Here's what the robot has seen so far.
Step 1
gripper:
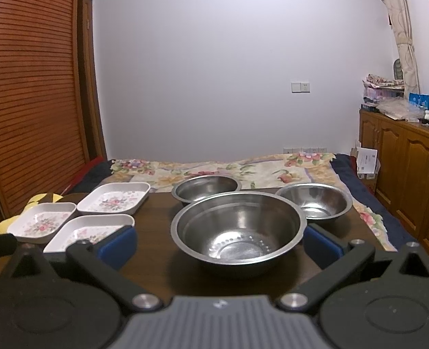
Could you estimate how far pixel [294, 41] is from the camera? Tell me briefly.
185 cm.
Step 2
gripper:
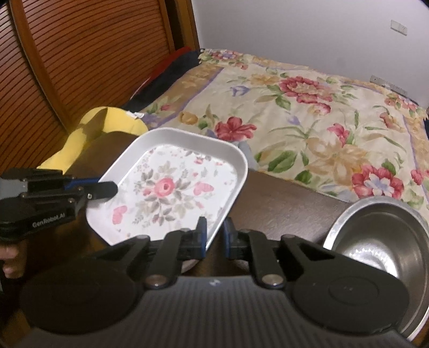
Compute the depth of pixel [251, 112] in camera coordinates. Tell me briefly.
Looks like 68 cm.
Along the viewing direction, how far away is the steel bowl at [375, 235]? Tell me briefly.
Close to 12 cm.
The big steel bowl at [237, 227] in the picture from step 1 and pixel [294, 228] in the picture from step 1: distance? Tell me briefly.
10 cm
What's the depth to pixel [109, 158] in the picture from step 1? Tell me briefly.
Maybe 242 cm.
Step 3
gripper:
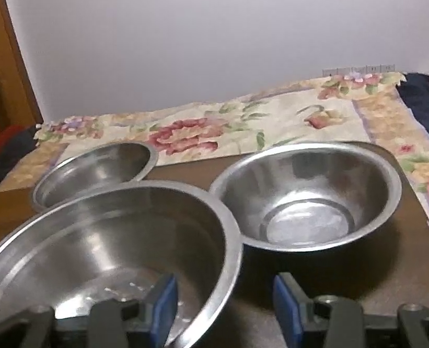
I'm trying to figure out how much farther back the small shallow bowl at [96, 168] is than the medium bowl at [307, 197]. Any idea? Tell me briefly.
Close to 8 cm.
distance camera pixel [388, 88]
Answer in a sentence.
That's 114 cm.
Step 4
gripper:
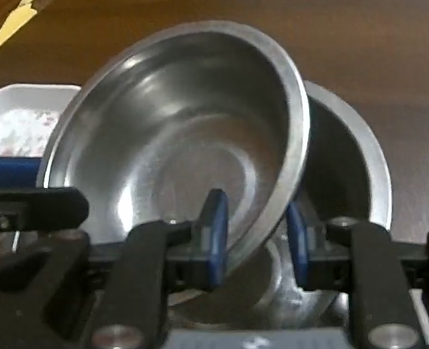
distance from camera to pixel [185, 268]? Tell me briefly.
Maybe 10 cm.
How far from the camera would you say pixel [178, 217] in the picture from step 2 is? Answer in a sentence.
That's 16 cm.
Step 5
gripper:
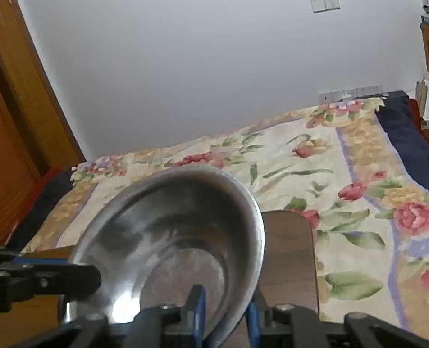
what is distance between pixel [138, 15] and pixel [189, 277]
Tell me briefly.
Approximately 204 cm.
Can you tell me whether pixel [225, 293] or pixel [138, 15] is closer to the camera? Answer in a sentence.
It's pixel [225, 293].
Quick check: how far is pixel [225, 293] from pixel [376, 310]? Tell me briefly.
~45 cm
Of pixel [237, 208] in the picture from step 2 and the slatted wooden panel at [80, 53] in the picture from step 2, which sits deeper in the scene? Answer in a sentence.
I think the slatted wooden panel at [80, 53] in the picture from step 2.
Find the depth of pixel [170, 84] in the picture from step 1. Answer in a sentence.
The depth is 211 cm.
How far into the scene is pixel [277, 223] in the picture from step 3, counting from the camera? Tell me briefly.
Maybe 27 cm.
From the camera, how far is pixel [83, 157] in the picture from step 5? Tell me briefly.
Estimated at 234 cm.
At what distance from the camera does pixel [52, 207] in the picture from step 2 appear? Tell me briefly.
Maybe 12 cm.
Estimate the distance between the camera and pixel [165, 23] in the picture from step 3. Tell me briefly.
194 cm or so.
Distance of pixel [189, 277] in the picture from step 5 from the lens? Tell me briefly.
16 cm.
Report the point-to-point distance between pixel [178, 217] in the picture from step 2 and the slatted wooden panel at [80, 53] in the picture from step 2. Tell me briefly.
Close to 75 cm.
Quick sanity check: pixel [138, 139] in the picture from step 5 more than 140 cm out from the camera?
Yes
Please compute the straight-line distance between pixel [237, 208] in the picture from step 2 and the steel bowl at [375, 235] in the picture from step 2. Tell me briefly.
About 13 cm apart.
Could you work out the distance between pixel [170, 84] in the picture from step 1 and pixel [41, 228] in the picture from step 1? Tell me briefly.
Looks like 192 cm.
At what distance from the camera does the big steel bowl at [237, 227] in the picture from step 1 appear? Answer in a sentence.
It's roughly 37 cm from the lens.
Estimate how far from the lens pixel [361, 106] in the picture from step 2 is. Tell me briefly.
Roughly 66 cm.
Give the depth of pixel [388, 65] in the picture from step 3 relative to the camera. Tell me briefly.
Somewhere near 188 cm.
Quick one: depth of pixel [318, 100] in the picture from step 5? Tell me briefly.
Looks like 194 cm.
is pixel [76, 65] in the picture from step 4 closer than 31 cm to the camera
No
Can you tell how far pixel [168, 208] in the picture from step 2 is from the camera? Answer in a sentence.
Pixel [168, 208] in the picture from step 2 sits about 17 cm away.
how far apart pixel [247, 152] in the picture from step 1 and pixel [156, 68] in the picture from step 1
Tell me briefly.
Roughly 113 cm.
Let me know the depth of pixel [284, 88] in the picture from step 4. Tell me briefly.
Maybe 14 cm.
